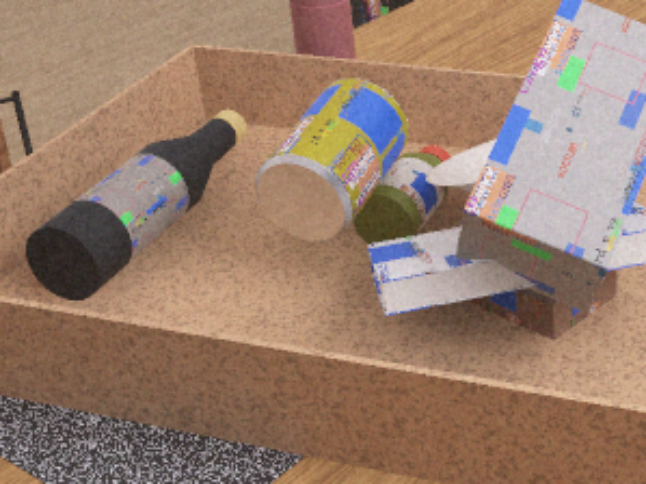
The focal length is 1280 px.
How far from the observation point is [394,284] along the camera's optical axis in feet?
2.563

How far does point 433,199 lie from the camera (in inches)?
38.25

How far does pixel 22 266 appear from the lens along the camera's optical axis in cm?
101.4

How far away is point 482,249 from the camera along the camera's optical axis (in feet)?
2.537

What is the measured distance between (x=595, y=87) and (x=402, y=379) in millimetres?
215

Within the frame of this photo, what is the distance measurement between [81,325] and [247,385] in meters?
0.112

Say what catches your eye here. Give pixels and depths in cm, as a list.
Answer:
- bottle (402,197): 94.4 cm
- can (331,160): 88.2 cm
- box (575,152): 75.2 cm

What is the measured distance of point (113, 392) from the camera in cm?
82.9

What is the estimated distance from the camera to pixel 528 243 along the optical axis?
73.8 centimetres

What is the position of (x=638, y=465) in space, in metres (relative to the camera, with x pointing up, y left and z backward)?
(-0.119, -0.166, -0.674)

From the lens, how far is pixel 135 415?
832 millimetres

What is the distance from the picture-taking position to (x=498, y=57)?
1275 millimetres

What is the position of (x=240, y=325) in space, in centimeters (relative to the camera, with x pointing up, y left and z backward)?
(-5.6, 5.4, -90.7)
